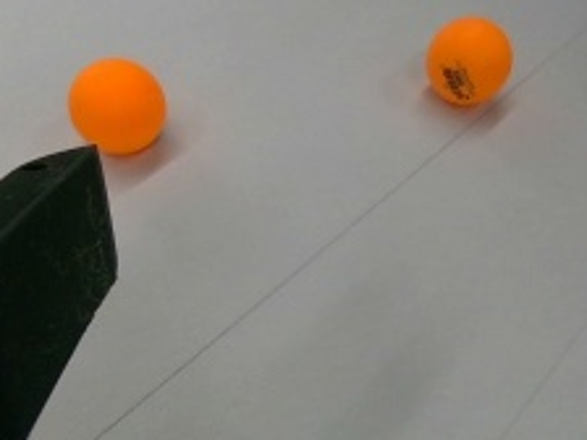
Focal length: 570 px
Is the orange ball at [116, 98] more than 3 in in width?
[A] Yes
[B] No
B
